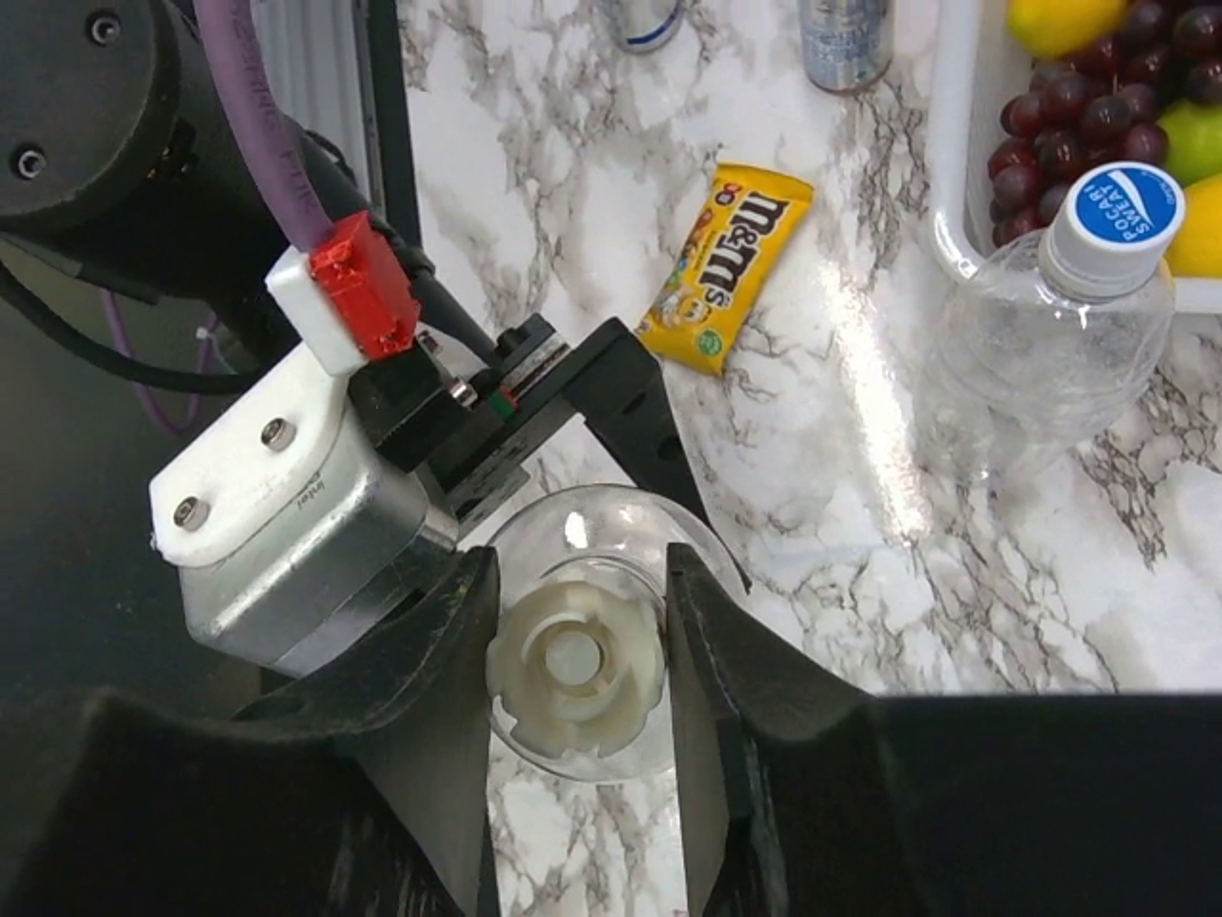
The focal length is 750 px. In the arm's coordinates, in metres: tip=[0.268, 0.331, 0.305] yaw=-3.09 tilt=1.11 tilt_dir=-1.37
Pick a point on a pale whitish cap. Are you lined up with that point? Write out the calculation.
Pale whitish cap: at (1117, 220)
Spot straight below the gripper: (585, 561)
Error right in the picture ≈ 0.128 m
Error up in the picture ≈ 0.095 m
Picture right, in the arm's axes = (cos(yaw), sin(yaw)) = (cos(-3.09), sin(-3.09)) = (-0.999, -0.052)
Picture up, in the arm's axes = (-sin(yaw), cos(yaw)) = (0.052, -0.999)
Move = error right * picture right + error up * picture up = 0.128 * (-0.999, -0.052) + 0.095 * (0.052, -0.999) = (-0.123, -0.102) m
Goal = tip + move = (0.268, 0.331) + (-0.123, -0.102) = (0.145, 0.229) m
Distance to move = sqrt((-0.123)^2 + (-0.102)^2) = 0.160 m
Lined up (within 0.02 m)? 0.160 >= 0.02, so no
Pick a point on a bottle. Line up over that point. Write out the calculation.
Bottle: at (1051, 342)
Spot straight below the gripper: (585, 561)
Error right in the picture ≈ 0.119 m
Error up in the picture ≈ 0.077 m
Picture right, in the arm's axes = (cos(yaw), sin(yaw)) = (cos(-3.09), sin(-3.09)) = (-0.999, -0.052)
Picture up, in the arm's axes = (-sin(yaw), cos(yaw)) = (0.052, -0.999)
Move = error right * picture right + error up * picture up = 0.119 * (-0.999, -0.052) + 0.077 * (0.052, -0.999) = (-0.115, -0.083) m
Goal = tip + move = (0.268, 0.331) + (-0.115, -0.083) = (0.153, 0.248) m
Distance to move = sqrt((-0.115)^2 + (-0.083)^2) = 0.142 m
Lined up to begin with (within 0.02 m)? 0.142 >= 0.02, so no
